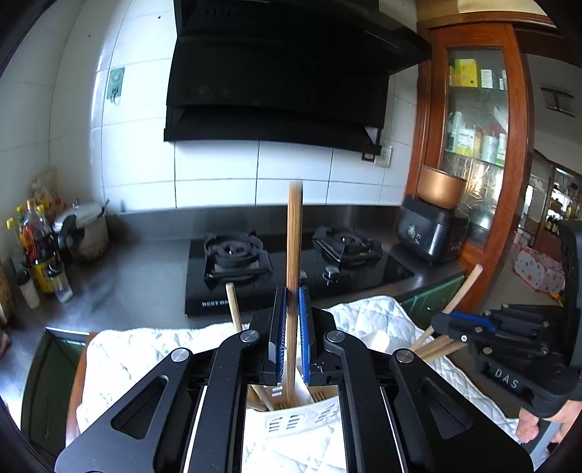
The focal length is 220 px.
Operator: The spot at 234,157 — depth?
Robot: 31.8 in
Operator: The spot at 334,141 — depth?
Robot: 33.4 in
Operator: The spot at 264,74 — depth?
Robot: 24.7 in
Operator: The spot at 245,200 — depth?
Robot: 35.4 in
